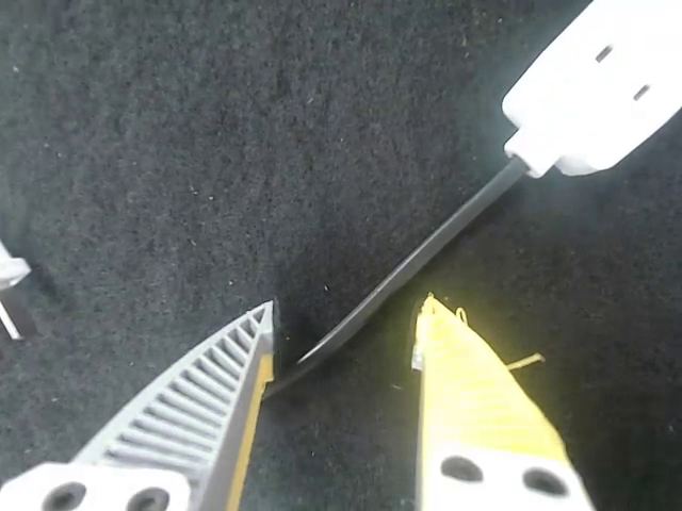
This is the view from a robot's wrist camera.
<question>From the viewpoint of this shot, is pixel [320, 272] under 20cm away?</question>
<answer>yes</answer>
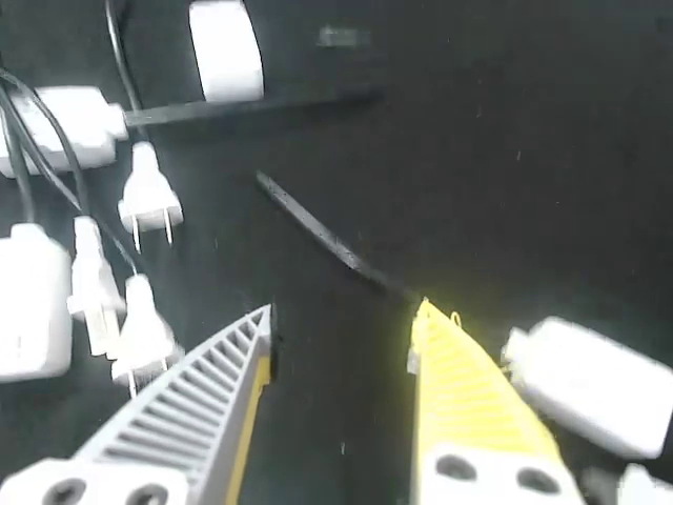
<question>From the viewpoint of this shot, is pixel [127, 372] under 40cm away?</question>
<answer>yes</answer>
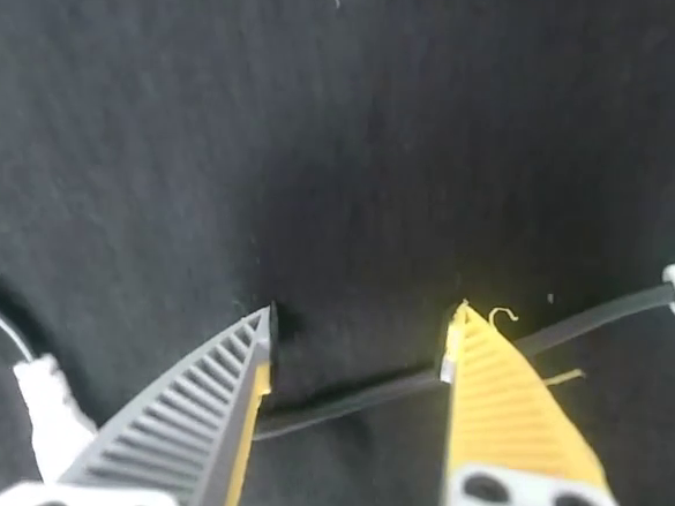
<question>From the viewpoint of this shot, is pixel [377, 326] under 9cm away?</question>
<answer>no</answer>
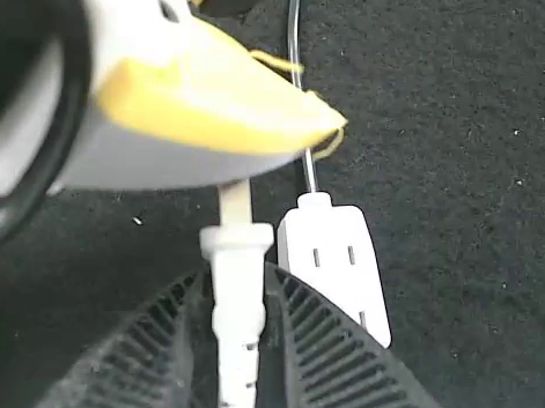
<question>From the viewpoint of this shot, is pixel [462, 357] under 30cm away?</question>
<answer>yes</answer>
